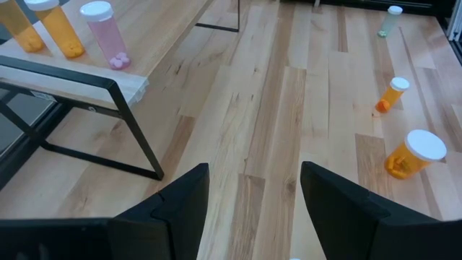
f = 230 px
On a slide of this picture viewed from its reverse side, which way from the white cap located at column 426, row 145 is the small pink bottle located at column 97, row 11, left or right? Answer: right
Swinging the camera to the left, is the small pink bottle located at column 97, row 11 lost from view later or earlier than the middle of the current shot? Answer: later
